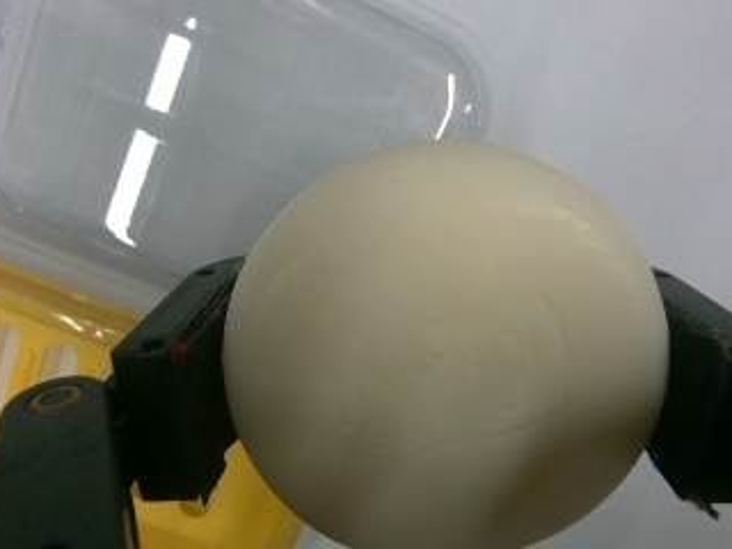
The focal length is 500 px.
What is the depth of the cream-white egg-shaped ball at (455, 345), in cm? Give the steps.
Physical size ≈ 6.5 cm
Opposite edges: (225, 345), (666, 345)
Apparent size = 666 − 225 = 441 px
Depth = focal length × physical size / apparent size = 500 × 6.5 / 441 = 7.4 cm
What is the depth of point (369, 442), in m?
0.070
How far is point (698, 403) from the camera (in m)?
0.071
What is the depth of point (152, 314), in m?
0.076
